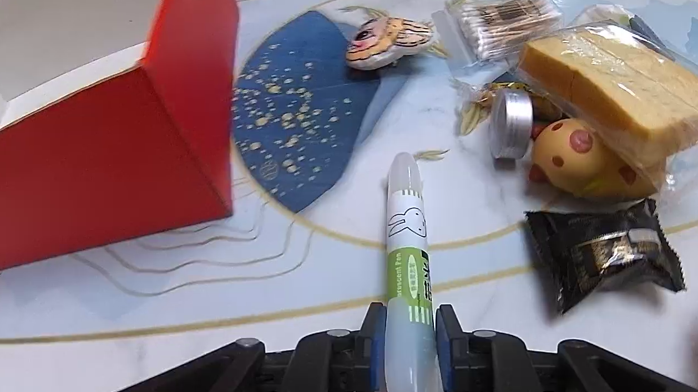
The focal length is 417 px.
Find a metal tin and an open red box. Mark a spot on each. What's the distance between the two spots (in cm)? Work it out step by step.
Metal tin: at (511, 118), depth ≈ 20.6 cm
Open red box: at (109, 155), depth ≈ 14.2 cm
Offset across the image ≈ 18.2 cm
Depth offset = 20.6 - 14.2 = 6.4 cm
Straight-line distance = √(offset across the image² + depth offset²) = √(18.2² + 6.4²) = 19.3 cm
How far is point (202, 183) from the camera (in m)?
0.181
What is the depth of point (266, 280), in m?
0.195
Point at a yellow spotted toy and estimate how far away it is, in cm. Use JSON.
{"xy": [570, 161], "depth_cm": 19.1}
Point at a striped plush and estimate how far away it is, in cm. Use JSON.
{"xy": [387, 42], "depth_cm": 24.7}
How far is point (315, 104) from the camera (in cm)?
25.4
